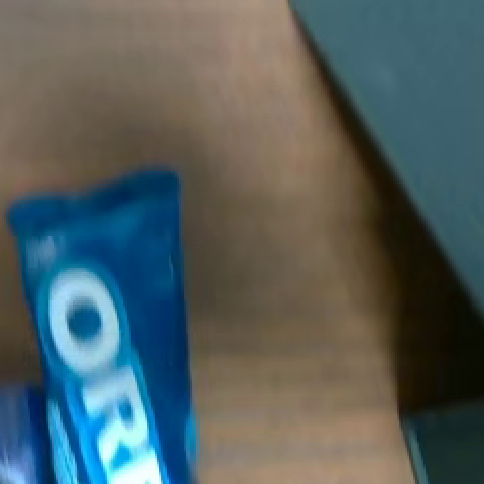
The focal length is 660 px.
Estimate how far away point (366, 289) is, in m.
0.229
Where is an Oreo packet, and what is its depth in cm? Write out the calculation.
Location: (97, 236)
Endpoints: (49, 419), (191, 404)
Size in the image = sqrt((191 - 49)^2 + (419 - 404)^2) = 143 px
Real size: about 3.9 cm
Distance from the camera = focal length * real size / size in the image = 660 * 3.9 / 143 = 18.0 cm
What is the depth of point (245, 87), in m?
0.246
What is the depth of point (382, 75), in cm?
22.4
